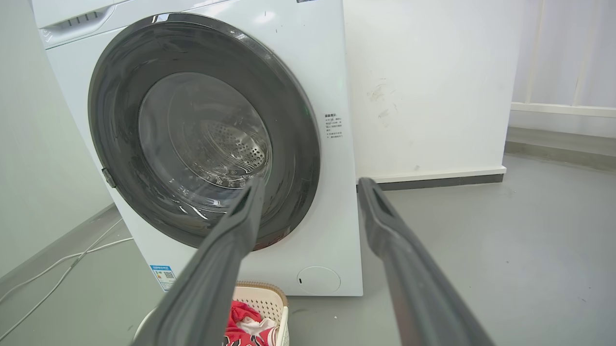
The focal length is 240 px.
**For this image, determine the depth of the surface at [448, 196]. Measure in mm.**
1039 millimetres.

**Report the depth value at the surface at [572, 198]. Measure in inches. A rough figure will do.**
34 inches.

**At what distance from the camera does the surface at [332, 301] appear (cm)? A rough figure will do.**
67 centimetres.

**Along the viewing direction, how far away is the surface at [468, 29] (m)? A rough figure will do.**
0.83 metres.

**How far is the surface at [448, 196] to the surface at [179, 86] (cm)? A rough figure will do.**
107 centimetres.

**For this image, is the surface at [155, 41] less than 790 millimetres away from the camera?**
Yes.

